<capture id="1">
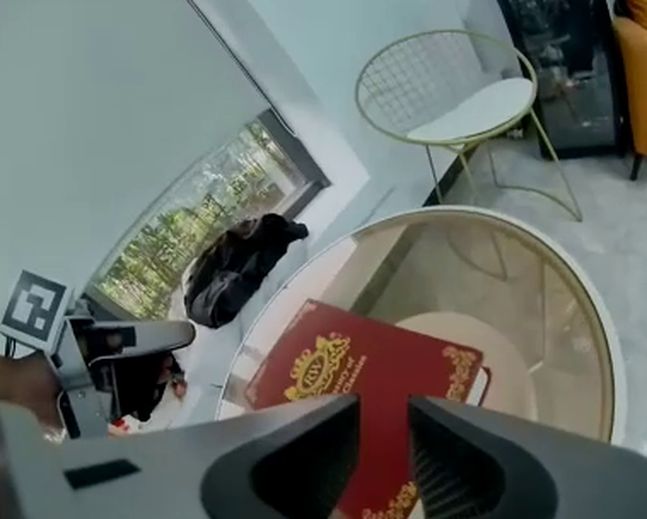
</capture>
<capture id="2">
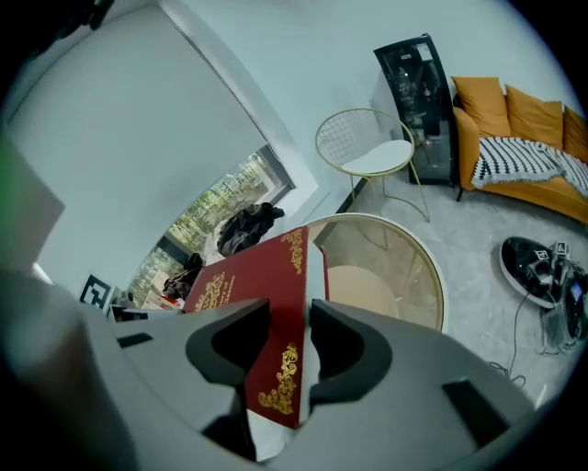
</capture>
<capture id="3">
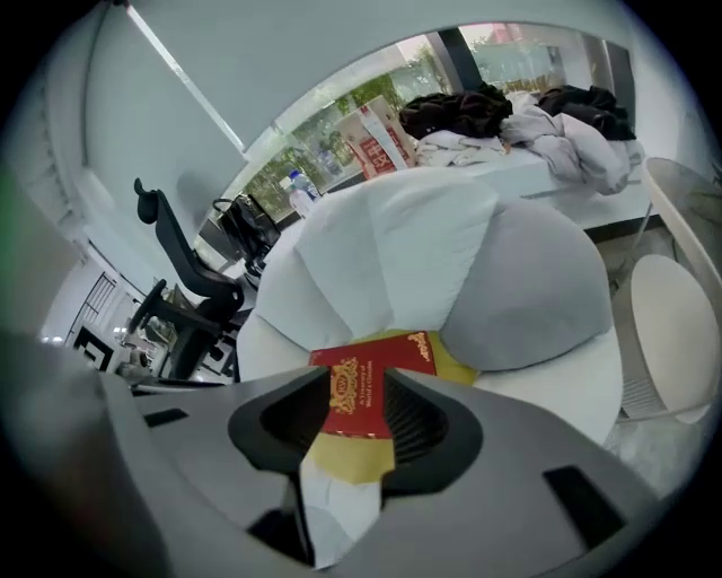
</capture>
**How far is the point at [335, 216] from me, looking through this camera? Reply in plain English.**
That's 365 millimetres.

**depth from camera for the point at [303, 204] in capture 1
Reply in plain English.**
It's about 1084 millimetres away.

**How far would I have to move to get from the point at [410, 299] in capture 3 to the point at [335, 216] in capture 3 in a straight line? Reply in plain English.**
I'd say 252 millimetres.

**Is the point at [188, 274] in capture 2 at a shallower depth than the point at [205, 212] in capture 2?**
yes

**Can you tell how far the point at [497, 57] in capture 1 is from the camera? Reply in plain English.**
That's 919 millimetres.

